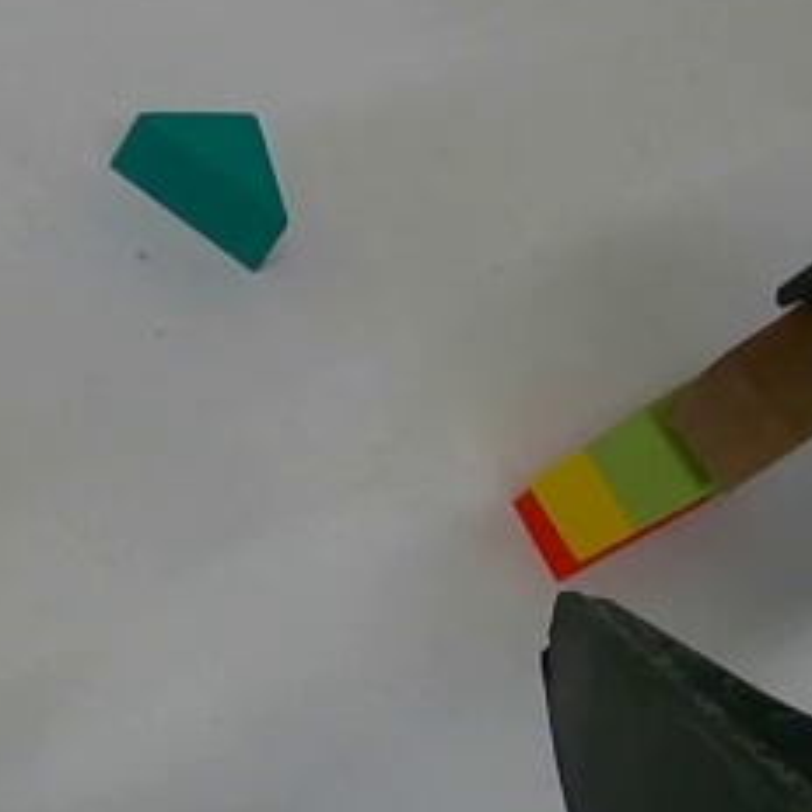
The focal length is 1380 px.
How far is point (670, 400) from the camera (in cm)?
31.1
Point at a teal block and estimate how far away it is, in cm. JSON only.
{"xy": [197, 159], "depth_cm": 34.9}
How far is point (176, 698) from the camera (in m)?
0.317
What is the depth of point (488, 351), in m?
0.390
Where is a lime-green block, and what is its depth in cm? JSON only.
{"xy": [638, 456], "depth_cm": 32.5}
